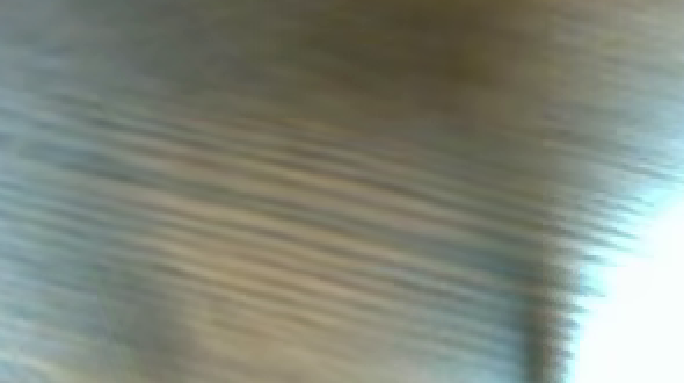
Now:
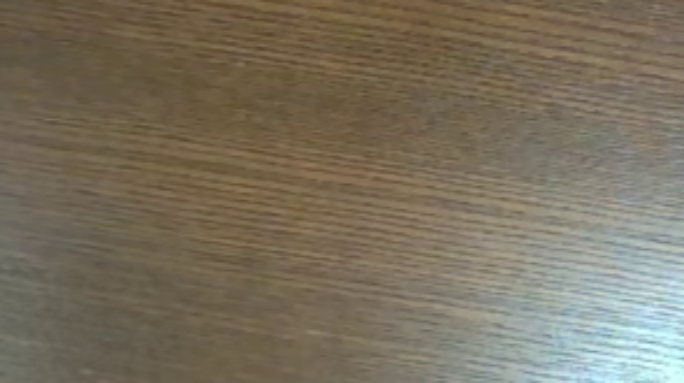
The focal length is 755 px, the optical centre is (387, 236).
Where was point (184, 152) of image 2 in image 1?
[400, 214]
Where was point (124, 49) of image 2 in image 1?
out of view
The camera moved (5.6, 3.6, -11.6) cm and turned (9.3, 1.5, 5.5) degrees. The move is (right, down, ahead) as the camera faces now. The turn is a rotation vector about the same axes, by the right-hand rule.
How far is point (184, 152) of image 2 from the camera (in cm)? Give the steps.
In image 1: (400, 214)
Lens distortion: small
With the camera's turn undone = (400, 214) rotated by (-9.3, -1.5, -5.5) degrees = (384, 337)
Parallax in x = 384 - 184 = 200 px
Pixels from centre = 384 - 387 = -3 px
Depth = (focal length × move right - pixels from centre × move ahead) / parallax = (755 × 5.6 - (-3) × (-11.6)) / 200 = (4228 - 34.8) / 200 = 4193.2 / 200 = 21.0 cm
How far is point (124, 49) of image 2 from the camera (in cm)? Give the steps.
In image 1: out of view, so can't triangulate
Estimated depth ≈ 19.9 cm
